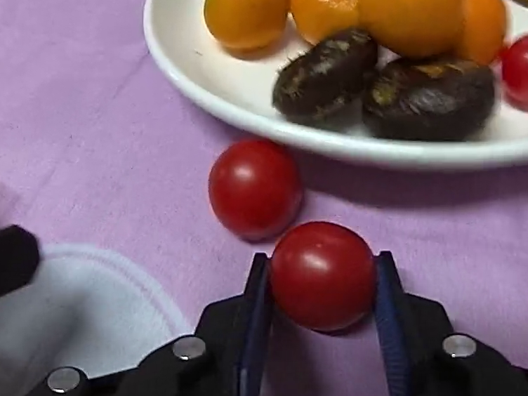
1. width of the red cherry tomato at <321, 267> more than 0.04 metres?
No
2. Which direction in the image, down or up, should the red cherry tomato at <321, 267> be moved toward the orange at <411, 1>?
Up
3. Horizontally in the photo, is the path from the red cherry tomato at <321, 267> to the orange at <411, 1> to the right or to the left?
Right
